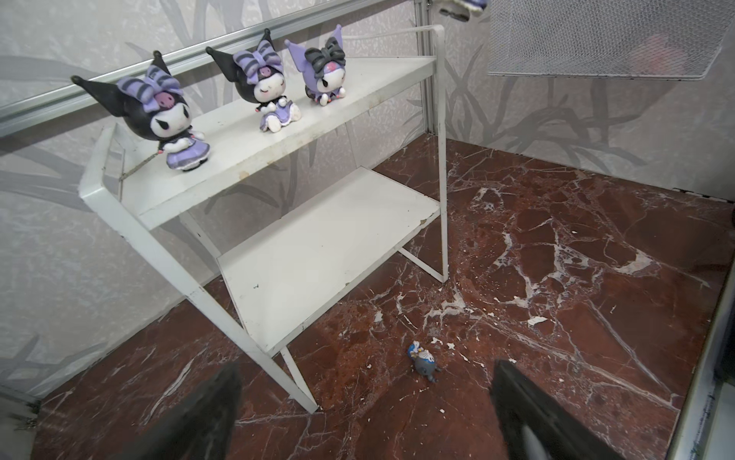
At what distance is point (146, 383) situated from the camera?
46.1 centimetres

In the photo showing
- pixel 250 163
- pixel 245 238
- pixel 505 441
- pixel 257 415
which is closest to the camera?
pixel 505 441

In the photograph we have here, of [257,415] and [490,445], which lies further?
[257,415]

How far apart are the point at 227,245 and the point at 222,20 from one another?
449 mm

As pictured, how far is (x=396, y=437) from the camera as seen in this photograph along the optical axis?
328 millimetres

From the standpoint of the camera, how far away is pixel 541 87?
64.0cm

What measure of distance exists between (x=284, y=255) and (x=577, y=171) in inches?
26.23

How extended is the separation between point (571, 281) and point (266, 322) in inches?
18.22

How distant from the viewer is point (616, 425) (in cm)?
29.0

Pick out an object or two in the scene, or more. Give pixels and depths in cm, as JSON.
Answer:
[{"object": "grey toy", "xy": [425, 360], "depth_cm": 35.6}]

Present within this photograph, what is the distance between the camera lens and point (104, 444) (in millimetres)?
404

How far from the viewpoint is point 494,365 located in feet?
1.176

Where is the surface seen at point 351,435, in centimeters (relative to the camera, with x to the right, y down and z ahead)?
(-1.9, 25.4, 33.9)

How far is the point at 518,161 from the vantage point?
2.202ft

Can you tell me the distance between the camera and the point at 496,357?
0.365 meters

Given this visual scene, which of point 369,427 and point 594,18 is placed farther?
point 594,18

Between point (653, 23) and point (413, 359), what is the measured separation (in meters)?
0.669

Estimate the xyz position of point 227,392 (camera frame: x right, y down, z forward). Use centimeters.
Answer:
(-4.7, 5.1, 8.6)
